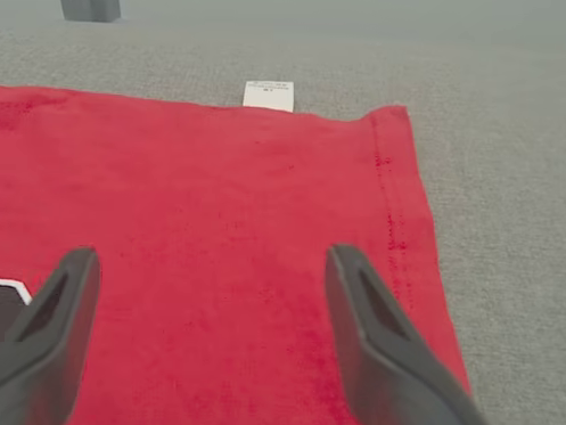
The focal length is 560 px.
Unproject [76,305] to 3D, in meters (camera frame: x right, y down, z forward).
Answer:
(-0.032, 0.015, 0.084)

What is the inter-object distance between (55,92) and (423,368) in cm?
24.3

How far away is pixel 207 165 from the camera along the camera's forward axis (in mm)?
241

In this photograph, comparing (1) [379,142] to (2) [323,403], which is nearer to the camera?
(2) [323,403]

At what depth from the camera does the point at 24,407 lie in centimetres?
6.7

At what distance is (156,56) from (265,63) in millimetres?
67

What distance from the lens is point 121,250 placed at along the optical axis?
20.1 cm

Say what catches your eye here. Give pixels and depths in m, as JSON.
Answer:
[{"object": "jersey", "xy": [115, 181], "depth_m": 0.231}]

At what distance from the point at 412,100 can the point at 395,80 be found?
0.98 inches

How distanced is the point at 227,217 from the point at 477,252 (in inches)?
3.78

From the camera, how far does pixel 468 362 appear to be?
0.612ft

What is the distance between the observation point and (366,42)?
0.382 metres

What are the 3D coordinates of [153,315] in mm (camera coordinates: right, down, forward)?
(-43, 34, 181)

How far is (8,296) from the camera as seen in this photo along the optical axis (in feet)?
0.587

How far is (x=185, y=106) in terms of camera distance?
27.3cm

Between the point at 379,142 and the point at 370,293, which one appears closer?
the point at 370,293

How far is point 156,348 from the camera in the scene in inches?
6.80

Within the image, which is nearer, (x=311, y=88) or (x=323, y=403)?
(x=323, y=403)
